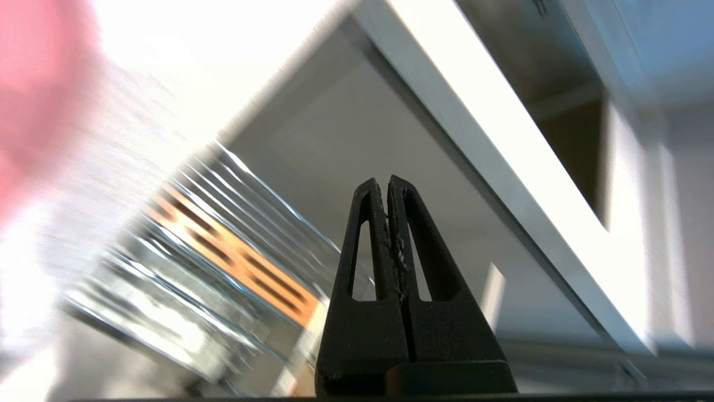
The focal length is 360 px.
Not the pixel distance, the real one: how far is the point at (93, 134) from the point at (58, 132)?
about 0.5 in
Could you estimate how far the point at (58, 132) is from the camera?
about 6.3 in
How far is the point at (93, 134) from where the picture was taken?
about 6.6 in
